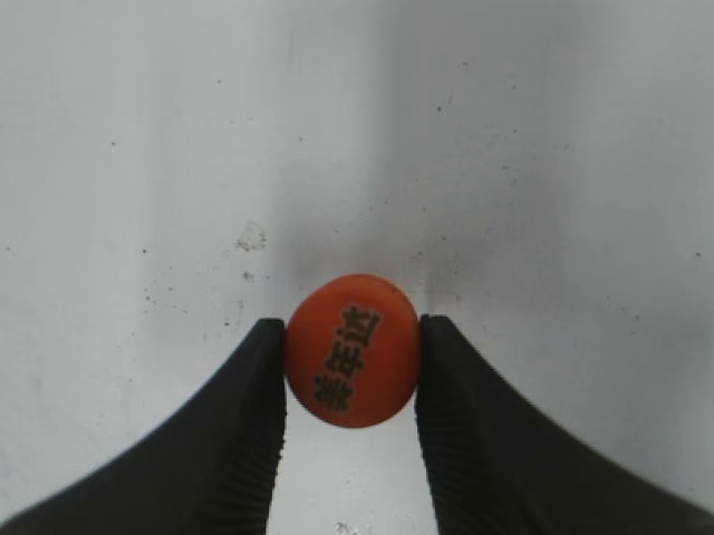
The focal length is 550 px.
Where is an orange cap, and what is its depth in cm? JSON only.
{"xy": [353, 357], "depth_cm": 10.4}
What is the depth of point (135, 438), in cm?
15.2
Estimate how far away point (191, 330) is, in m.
0.147
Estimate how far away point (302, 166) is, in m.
0.140
